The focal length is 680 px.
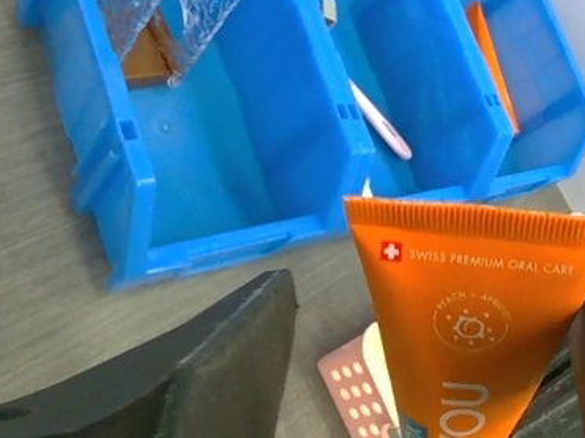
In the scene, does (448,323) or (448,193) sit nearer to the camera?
(448,323)

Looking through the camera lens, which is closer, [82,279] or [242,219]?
[82,279]

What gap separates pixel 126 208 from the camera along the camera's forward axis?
15.48 inches

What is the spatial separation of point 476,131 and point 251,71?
7.51 inches

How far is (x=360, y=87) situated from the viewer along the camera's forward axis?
0.629m

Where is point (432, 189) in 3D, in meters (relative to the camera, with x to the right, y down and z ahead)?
(0.129, -0.027, 0.613)

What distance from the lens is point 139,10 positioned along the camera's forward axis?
0.408 metres

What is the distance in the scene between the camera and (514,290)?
0.112m

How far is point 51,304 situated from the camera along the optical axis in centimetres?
44.6

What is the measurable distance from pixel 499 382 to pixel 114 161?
1.006 ft

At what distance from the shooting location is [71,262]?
18.14 inches

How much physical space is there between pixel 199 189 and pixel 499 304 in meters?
0.415

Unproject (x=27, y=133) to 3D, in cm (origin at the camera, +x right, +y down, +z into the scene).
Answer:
(-16.4, -5.5, 47.7)

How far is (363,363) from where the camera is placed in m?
0.453

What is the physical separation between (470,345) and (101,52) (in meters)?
0.322

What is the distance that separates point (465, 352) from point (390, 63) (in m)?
0.529

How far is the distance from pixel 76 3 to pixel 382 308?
335mm

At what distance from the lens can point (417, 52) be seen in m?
0.594

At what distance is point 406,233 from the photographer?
4.37 inches

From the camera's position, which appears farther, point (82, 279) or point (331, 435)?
point (331, 435)

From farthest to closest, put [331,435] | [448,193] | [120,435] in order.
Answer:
[448,193], [331,435], [120,435]

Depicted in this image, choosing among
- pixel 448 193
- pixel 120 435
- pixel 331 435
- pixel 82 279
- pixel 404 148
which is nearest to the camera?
pixel 120 435

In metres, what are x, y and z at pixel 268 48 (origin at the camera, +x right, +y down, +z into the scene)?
(-0.015, -0.124, 0.504)
